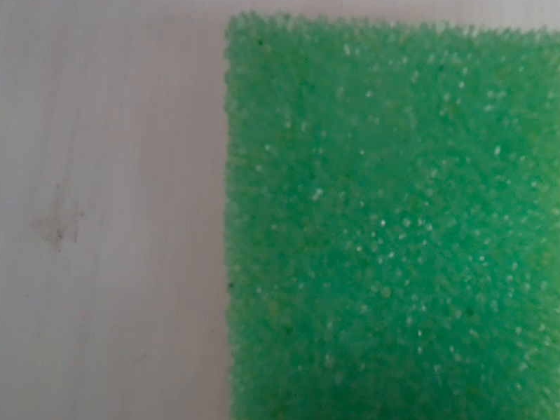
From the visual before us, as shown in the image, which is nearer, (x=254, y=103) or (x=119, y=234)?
(x=254, y=103)

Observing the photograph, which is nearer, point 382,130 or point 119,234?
point 382,130

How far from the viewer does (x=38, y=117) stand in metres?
0.163

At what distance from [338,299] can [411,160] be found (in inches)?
1.04

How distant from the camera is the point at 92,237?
0.486ft

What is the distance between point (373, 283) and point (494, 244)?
0.076 feet

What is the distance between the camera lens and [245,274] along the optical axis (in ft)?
0.281

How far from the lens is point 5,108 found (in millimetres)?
166

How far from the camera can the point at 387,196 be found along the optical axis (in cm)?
8.2

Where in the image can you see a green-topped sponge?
(400,266)

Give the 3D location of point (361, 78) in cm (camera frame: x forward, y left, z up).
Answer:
(8.5, -1.5, 2.2)

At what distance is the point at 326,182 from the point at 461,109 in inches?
1.10

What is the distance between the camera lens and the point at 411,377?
0.259 feet

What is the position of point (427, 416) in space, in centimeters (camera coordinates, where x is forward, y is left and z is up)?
(7.8, -2.6, -3.4)

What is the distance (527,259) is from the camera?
0.078 m

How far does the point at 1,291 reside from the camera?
0.150 metres

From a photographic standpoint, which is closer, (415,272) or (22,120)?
(415,272)

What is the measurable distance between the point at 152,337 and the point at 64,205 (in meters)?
0.044
